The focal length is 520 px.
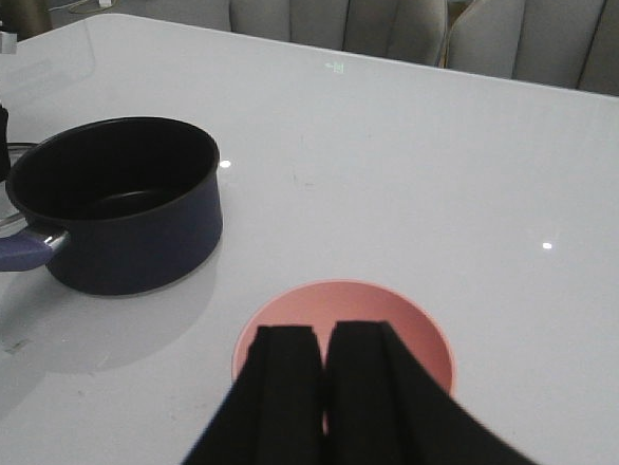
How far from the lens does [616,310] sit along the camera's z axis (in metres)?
0.426

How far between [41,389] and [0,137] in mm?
257

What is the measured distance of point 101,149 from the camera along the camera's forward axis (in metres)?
0.512

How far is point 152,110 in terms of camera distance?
730 millimetres

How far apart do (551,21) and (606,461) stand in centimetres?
89.0

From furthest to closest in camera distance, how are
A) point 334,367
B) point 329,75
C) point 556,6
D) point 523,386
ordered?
point 556,6, point 329,75, point 523,386, point 334,367

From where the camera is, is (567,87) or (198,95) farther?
(567,87)

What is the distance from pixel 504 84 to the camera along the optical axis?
789mm

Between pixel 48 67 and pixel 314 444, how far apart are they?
0.942 metres

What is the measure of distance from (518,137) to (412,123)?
0.133m

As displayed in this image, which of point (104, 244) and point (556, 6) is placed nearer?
point (104, 244)

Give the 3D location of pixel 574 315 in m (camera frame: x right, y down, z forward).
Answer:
(0.212, 0.066, 0.421)

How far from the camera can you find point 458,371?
37.9 cm

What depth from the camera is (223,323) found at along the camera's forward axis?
0.415 meters

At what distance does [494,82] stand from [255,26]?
1.957 ft

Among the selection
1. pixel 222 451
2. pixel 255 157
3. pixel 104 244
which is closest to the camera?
pixel 222 451

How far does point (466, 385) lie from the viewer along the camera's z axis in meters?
0.370

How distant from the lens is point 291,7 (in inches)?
46.29

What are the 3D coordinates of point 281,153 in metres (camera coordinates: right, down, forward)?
(-0.034, -0.096, 0.630)

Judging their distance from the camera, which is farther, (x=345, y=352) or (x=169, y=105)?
(x=169, y=105)

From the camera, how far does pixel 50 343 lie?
0.400 metres

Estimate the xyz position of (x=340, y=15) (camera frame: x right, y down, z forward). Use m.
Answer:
(0.070, -0.491, 1.171)

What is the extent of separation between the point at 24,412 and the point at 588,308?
16.84 inches
